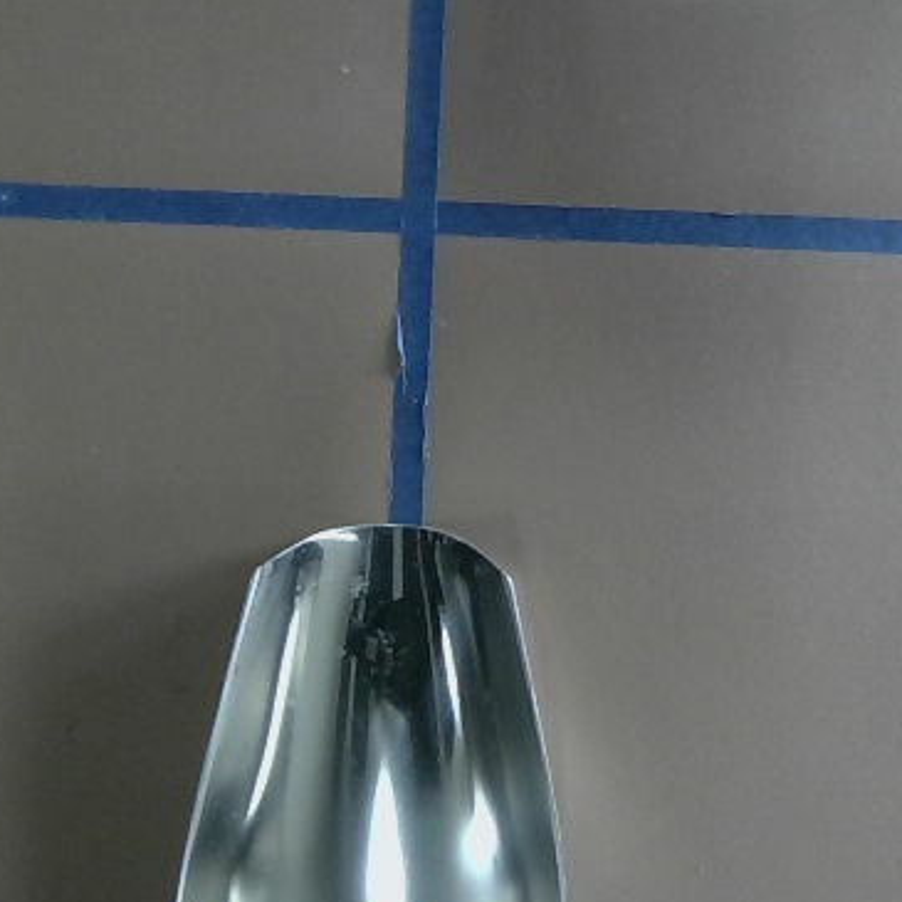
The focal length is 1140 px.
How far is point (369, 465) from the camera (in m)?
0.330
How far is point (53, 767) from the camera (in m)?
0.326
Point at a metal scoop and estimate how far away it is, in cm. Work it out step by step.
Pixel: (371, 885)
Opposite edges: (196, 801), (552, 801)
Apparent span = 552 - 196 = 356 px
Actual span ~ 9.4 cm
Depth = focal length * actual span / apparent span = 1140 * 9.4 / 356 = 30.1 cm
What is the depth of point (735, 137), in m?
0.334
